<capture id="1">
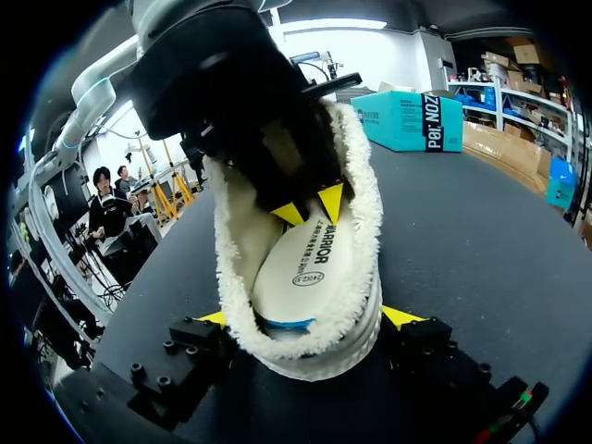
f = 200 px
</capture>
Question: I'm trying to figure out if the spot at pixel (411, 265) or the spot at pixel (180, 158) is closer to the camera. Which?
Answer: Checking the spot at pixel (411, 265) against the spot at pixel (180, 158), the one with less depth is the spot at pixel (411, 265).

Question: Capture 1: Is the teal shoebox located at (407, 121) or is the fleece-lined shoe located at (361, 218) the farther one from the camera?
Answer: Comparing how far the teal shoebox located at (407, 121) and the fleece-lined shoe located at (361, 218) are from the camera, the farther is the teal shoebox.

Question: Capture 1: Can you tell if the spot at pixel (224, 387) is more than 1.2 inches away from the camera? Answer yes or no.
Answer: yes

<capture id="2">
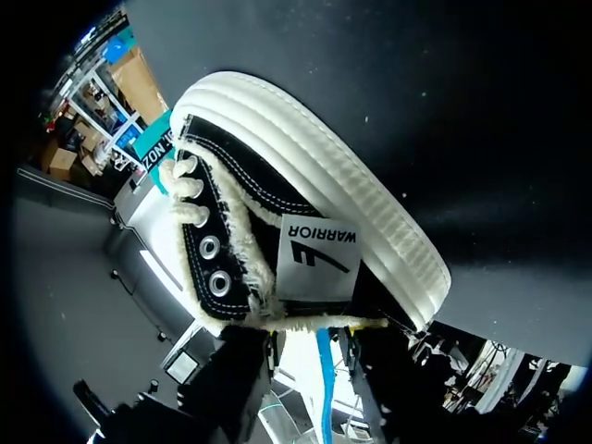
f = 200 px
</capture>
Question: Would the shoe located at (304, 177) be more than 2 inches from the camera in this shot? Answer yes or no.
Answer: yes

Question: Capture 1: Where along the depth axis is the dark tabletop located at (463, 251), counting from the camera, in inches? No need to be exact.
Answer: The dark tabletop located at (463, 251) appears at a camera distance of 5 inches.

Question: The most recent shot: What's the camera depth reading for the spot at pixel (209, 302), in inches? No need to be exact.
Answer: From where the picture was taken, the spot at pixel (209, 302) is about 3 inches away.

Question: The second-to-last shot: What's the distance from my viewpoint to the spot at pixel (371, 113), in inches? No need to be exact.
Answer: The distance from the camera to the spot at pixel (371, 113) is 18 inches.

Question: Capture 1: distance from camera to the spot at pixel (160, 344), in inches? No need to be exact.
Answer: Measured from the camera, the spot at pixel (160, 344) is 4 inches away.

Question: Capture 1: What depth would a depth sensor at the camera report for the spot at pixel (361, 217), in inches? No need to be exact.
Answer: Seen from the camera, the spot at pixel (361, 217) lies at a depth of 3 inches.

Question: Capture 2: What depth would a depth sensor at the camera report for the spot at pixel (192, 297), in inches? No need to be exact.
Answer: Relative to the camera, the spot at pixel (192, 297) sits at a depth of 3 inches.

